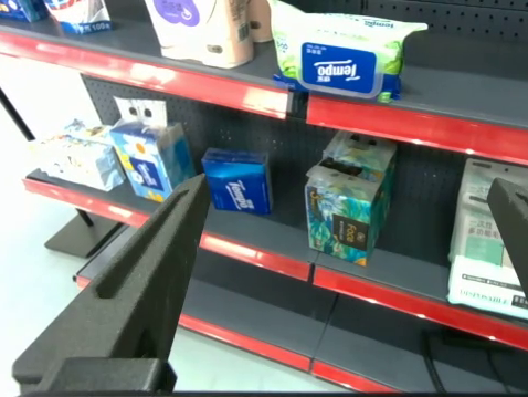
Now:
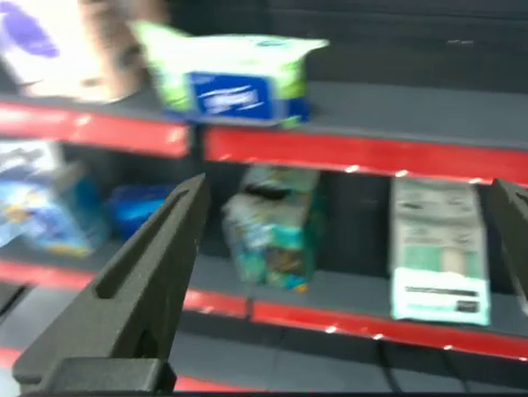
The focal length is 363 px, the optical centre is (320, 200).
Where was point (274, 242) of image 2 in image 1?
[344, 214]
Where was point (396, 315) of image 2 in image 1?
[450, 300]
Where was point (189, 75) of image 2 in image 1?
[302, 46]
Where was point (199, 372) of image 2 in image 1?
[257, 328]
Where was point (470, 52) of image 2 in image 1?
out of view
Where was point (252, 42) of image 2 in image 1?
[361, 21]
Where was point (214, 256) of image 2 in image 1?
[284, 222]
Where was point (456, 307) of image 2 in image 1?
[511, 301]
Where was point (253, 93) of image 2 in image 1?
[353, 67]
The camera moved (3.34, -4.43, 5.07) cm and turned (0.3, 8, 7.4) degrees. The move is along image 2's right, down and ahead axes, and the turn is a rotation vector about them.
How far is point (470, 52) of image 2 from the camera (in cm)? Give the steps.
Match in image 1: out of view, so can't triangulate
Depth ≈ 59.5 cm
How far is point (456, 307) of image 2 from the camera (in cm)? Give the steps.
Match in image 1: (511, 301)
Lens distortion: small
With the camera's turn undone = (511, 301) rotated by (-0.3, -8, -7.4) degrees = (461, 276)
Shift in y = 276 − 307 = -31 px
Pixels from centre = 276 − 200 = 76 px
Depth = (focal length × move down − pixels from centre × move ahead) / shift = (363 × (-4.43) − 76 × 5.07) / (-31) = (-1608.09 − 385.32) / (-31) = -1993.41 / (-31) = 64.3 cm
